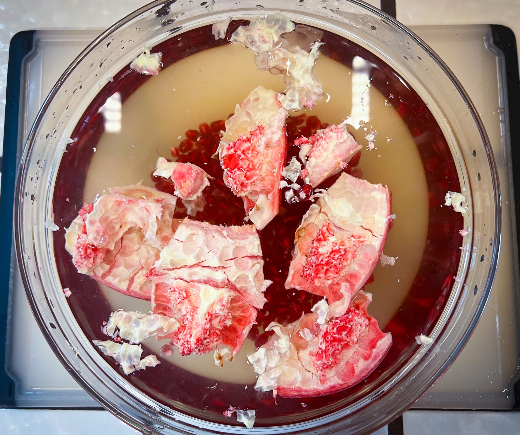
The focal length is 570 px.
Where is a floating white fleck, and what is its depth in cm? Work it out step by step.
Pixel: (126, 355)
Opposite edges: (92, 341), (154, 365)
Apparent span = √((154 − 92)² + (365 − 341)²) = 66 px
True span ≈ 3.7 cm
Depth = focal length × true span / apparent span = 570 × 3.7 / 66 = 32.0 cm
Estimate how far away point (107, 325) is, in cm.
32.2
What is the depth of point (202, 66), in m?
0.321
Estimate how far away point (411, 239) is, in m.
0.316
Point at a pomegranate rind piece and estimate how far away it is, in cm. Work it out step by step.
Pixel: (255, 154)
Opposite edges: (257, 87), (257, 228)
Apparent span = 228 − 87 = 141 px
True span ≈ 7.3 cm
Depth = focal length × true span / apparent span = 570 × 7.3 / 141 = 29.5 cm
